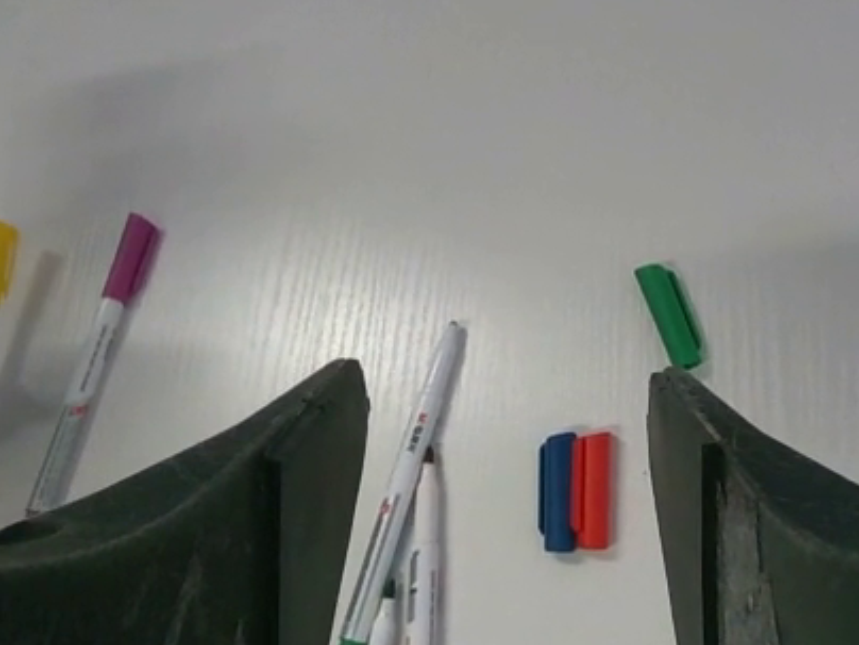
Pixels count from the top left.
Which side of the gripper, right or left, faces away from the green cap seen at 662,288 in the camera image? Left.
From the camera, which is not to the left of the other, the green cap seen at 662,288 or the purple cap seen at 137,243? The green cap.
